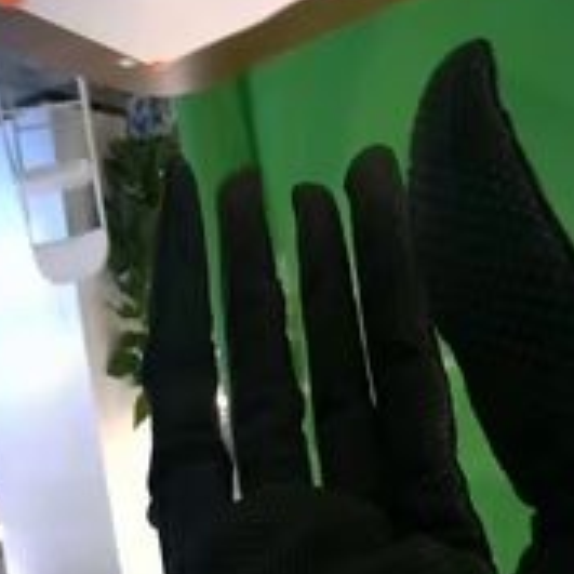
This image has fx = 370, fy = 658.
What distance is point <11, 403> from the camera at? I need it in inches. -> Approximately 108.7 inches
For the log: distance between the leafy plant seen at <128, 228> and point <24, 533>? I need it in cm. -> Approximately 149.4 centimetres
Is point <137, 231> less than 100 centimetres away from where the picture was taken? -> No
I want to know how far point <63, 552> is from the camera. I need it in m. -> Approximately 2.750 metres
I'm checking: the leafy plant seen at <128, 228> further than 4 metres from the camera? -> No
